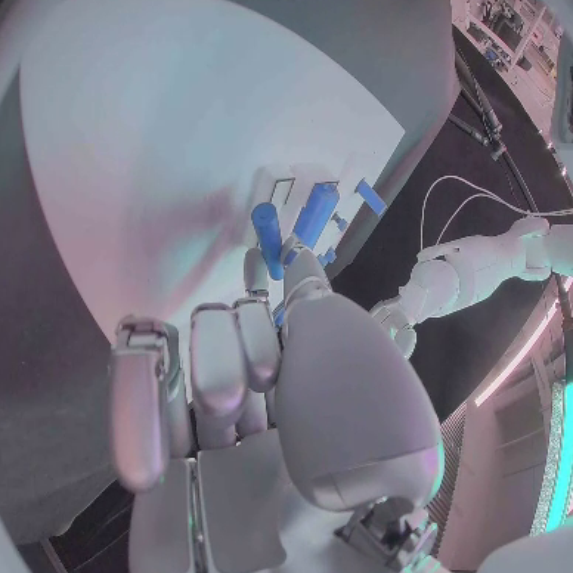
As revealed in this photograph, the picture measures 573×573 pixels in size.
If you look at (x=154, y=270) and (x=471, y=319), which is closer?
(x=154, y=270)

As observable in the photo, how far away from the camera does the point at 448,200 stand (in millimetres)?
517

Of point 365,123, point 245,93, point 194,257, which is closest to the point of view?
point 245,93

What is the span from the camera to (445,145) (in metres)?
0.463

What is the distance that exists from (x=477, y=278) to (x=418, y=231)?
0.422 m

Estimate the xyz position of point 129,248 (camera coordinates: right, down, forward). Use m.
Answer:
(-0.075, -0.016, 0.079)

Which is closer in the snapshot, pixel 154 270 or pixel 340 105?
pixel 154 270

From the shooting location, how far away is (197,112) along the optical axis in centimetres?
6.6

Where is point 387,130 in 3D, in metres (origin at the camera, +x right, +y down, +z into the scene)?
(0.121, -0.157, 0.200)

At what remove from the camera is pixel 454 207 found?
512 mm

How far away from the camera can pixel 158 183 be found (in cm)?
7.3

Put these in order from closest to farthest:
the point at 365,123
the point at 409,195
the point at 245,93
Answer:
the point at 245,93 < the point at 365,123 < the point at 409,195

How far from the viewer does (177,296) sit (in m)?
0.129

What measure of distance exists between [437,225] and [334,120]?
26.31 inches

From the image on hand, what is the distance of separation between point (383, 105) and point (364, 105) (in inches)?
1.60

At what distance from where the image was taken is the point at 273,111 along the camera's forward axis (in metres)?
0.091

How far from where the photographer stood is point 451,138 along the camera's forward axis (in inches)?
17.43

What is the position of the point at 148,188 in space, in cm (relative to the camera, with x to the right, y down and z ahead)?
(-5.9, -3.4, 7.1)

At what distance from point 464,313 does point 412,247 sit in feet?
1.420

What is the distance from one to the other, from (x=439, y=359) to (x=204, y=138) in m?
1.203

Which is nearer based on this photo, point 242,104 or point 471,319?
point 242,104

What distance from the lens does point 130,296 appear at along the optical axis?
94 mm
